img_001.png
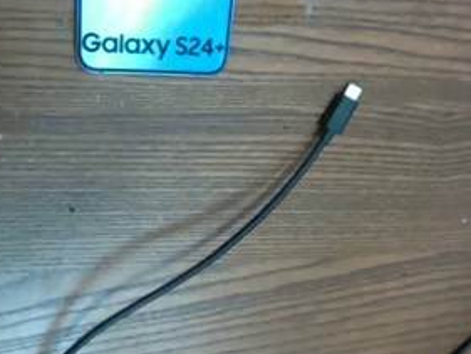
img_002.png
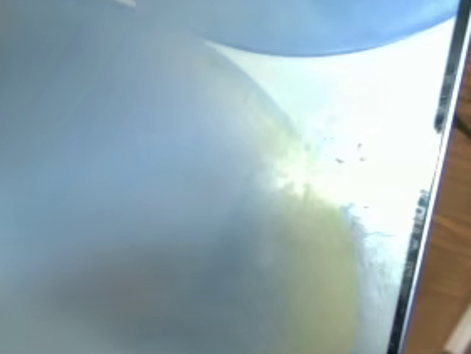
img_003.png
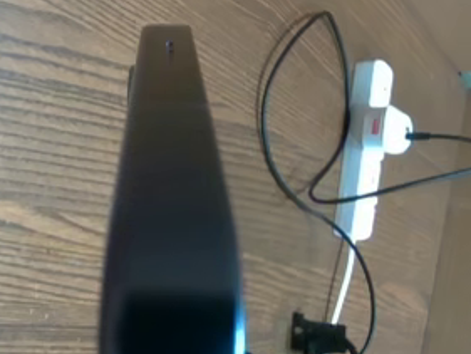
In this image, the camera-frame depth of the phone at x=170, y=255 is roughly 5.5 cm.
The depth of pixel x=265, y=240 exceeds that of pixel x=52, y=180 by 21.8 cm.
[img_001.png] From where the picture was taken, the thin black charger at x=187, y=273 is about 32.3 cm away.
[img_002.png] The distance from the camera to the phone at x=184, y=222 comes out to 7.6 cm.
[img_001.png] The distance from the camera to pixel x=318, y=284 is 35.6 cm.
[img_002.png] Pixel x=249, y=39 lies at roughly 7.1 cm from the camera.
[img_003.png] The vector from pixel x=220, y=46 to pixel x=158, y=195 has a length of 41.5 cm.
